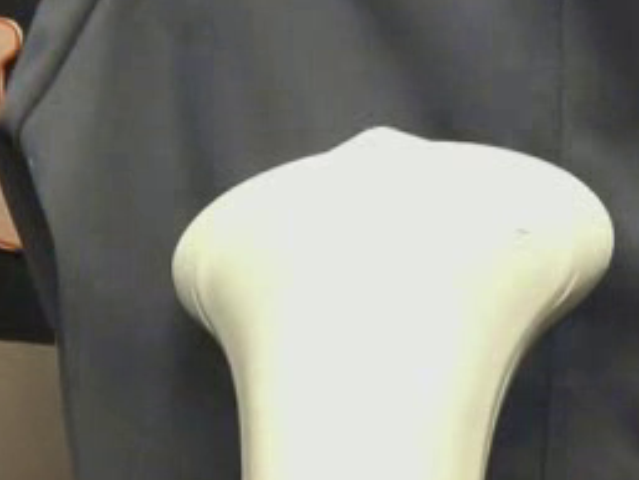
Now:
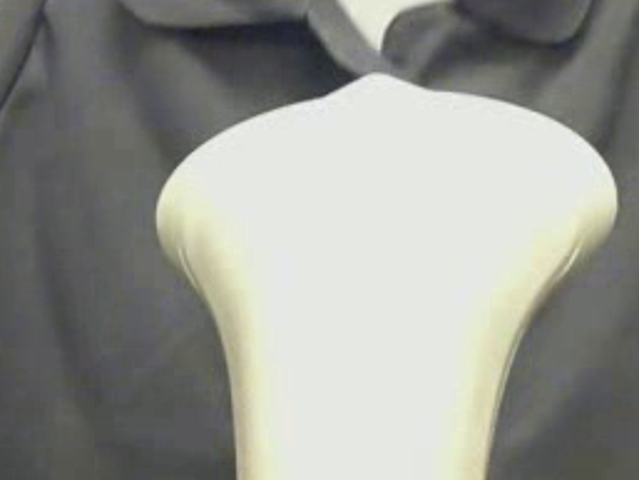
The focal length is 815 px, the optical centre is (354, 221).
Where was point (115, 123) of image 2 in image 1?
out of view
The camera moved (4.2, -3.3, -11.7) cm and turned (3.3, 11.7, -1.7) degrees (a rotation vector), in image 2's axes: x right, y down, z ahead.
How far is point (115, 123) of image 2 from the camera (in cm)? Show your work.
Match in image 1: out of view, so can't triangulate
Depth by eye ~ 37.0 cm
